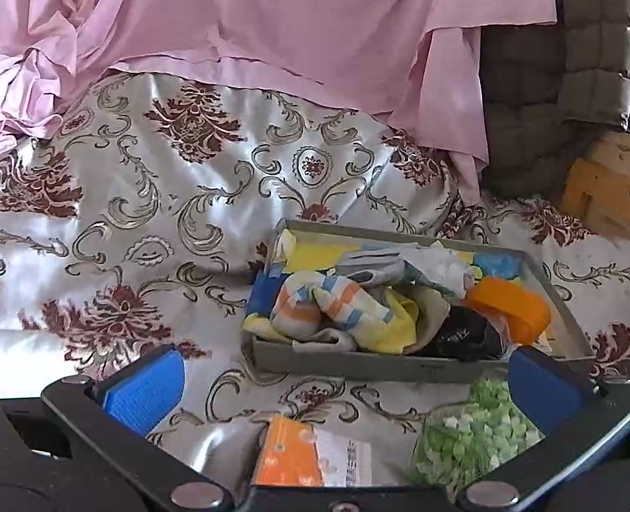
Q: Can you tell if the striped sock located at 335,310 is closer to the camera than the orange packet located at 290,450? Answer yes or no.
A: no
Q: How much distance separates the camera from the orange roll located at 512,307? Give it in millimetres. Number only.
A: 467
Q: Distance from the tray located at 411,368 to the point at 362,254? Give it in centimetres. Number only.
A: 13.6
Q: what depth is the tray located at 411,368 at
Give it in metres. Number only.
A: 0.456
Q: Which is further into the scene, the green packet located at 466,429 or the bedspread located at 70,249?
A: bedspread
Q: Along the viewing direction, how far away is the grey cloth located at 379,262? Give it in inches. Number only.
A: 20.0
